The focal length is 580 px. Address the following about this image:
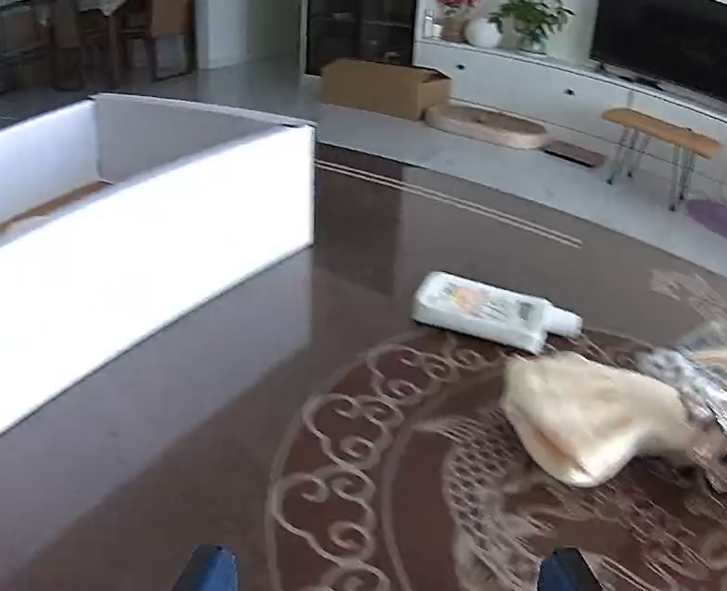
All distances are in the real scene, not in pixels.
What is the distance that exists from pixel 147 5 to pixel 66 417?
444.6cm

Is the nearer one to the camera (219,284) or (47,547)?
(47,547)

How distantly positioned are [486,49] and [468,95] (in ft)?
0.937

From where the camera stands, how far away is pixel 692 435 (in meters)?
0.242

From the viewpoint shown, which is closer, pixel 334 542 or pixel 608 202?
pixel 334 542

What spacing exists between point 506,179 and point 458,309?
6.408ft

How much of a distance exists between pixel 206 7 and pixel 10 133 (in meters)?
4.341

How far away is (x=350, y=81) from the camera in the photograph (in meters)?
2.947

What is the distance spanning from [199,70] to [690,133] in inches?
144.36

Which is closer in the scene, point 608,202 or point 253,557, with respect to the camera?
point 253,557

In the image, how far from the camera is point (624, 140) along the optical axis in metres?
2.410

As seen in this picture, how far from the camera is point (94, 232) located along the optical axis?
0.295 meters

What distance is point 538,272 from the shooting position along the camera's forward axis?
0.440m

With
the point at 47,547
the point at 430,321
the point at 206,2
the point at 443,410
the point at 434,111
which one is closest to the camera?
the point at 47,547

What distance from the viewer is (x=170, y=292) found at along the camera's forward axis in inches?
13.99

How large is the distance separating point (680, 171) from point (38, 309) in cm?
262.5

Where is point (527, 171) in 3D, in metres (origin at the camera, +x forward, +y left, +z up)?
(2.293, -0.667, 0.531)

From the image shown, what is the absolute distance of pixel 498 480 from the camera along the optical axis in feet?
0.843

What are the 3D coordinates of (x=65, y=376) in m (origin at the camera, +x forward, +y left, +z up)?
(0.301, 0.173, -0.040)

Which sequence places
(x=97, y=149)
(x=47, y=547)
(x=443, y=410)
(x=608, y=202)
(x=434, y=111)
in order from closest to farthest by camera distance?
(x=47, y=547) → (x=443, y=410) → (x=97, y=149) → (x=608, y=202) → (x=434, y=111)

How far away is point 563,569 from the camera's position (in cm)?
9.5

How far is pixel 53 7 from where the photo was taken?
397.1cm

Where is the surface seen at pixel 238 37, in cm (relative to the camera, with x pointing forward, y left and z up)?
(444.6, 103.6, 220.8)
